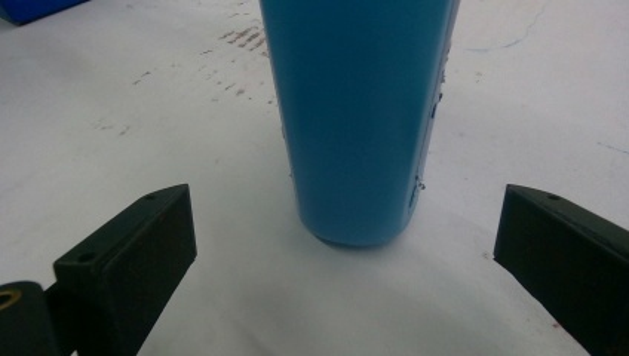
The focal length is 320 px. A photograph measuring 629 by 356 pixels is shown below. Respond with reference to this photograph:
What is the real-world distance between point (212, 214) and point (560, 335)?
130 millimetres

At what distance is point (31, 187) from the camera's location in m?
0.16

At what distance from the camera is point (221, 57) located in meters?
0.23

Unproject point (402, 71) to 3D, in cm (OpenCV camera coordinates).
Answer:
(1.9, -2.2, 6.8)

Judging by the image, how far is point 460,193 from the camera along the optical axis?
0.14 meters

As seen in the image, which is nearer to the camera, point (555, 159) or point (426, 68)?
point (426, 68)

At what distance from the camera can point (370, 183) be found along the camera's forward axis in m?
0.09

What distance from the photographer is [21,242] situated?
135mm

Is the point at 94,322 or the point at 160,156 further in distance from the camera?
the point at 160,156

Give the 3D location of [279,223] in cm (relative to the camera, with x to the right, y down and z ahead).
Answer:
(-1.4, 1.9, 13.3)

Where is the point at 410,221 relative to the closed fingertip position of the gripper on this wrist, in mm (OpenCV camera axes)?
(30, 11, 17)

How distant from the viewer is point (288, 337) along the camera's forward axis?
10.4cm

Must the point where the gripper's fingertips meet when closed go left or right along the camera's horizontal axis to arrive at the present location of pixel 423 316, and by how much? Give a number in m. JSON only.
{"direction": "right", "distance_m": 0.027}

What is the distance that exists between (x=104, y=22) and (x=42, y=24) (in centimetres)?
6.2

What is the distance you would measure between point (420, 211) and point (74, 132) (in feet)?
0.63

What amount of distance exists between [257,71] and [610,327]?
0.20m

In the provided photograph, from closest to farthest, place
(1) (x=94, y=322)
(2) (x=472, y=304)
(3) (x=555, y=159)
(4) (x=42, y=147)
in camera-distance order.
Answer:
(1) (x=94, y=322), (2) (x=472, y=304), (3) (x=555, y=159), (4) (x=42, y=147)

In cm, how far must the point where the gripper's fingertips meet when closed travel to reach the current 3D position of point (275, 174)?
4.8

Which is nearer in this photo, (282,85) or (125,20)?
(282,85)

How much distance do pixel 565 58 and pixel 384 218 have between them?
181 millimetres

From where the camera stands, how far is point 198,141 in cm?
17.0

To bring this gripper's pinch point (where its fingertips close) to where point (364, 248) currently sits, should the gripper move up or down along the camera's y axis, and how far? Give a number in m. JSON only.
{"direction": "down", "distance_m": 0.020}

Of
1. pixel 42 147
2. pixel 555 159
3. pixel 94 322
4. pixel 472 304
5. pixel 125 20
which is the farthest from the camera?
pixel 125 20

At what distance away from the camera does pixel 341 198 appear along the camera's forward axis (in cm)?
9.7

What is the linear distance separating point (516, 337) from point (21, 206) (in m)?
0.21

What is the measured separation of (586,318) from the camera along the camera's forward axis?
6.5 centimetres

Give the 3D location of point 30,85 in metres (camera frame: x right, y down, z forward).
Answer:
(-0.197, -0.064, 0.222)
